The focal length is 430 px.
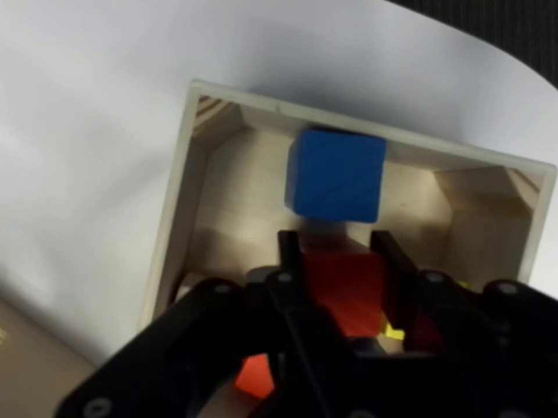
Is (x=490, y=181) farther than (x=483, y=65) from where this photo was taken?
No

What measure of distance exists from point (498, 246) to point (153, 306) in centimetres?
13.7

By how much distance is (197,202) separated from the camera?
0.659ft

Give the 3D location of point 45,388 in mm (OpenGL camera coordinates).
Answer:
(-99, -76, -175)

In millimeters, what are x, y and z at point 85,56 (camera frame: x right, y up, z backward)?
(-94, 74, -202)

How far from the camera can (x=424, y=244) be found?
219 millimetres

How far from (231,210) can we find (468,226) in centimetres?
11.2

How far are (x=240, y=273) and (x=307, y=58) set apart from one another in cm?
11.1

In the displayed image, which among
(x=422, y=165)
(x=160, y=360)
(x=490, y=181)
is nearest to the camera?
(x=160, y=360)

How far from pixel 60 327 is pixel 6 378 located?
4.7 cm

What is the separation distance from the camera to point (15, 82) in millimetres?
201

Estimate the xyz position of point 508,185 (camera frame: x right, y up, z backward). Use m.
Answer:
(0.087, 0.009, -0.167)

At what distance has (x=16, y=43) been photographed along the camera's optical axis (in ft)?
0.655

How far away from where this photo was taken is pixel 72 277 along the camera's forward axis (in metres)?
0.210

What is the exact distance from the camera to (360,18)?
20.7cm

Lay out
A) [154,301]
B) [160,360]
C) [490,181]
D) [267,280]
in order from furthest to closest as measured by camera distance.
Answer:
[490,181]
[154,301]
[267,280]
[160,360]

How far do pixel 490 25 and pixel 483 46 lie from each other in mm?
898

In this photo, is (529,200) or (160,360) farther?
(529,200)

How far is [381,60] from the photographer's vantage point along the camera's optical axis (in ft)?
0.688

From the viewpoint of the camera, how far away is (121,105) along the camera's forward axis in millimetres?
205

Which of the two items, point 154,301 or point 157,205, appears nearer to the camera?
point 154,301

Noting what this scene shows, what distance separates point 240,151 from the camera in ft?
0.686

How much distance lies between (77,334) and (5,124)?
11.1 centimetres
